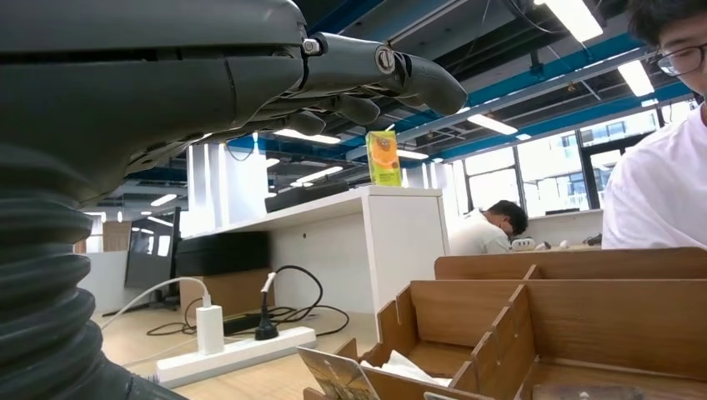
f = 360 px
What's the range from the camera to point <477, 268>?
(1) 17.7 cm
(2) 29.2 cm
2

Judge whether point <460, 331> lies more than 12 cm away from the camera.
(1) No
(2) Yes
2

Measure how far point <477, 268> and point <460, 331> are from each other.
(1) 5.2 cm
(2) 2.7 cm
1

